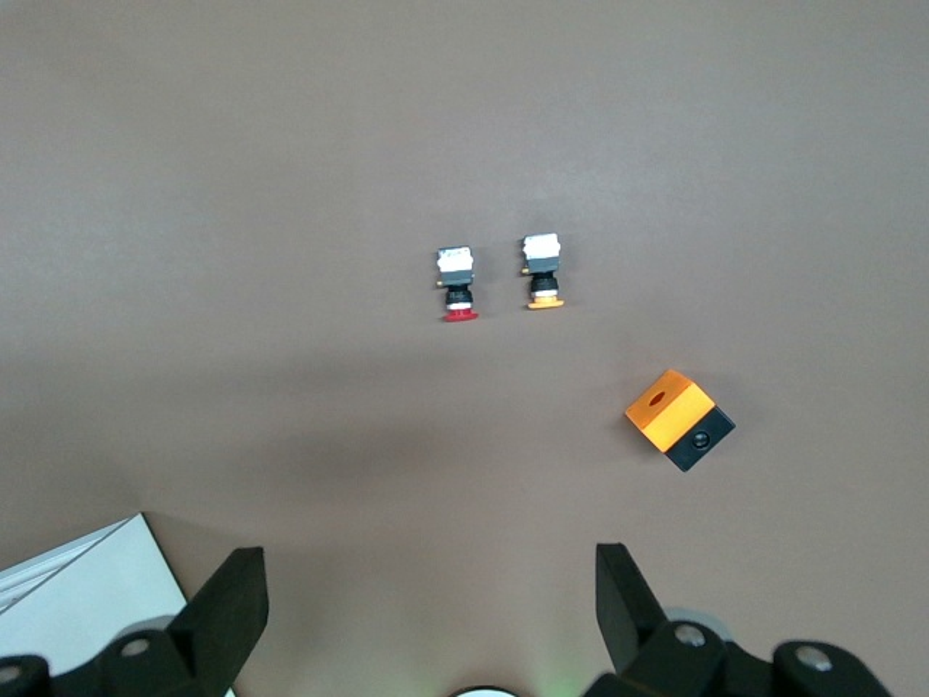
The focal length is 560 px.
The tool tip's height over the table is 18.4 inches.
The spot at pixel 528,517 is 0.0 inches above the table.
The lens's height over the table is 24.4 inches.
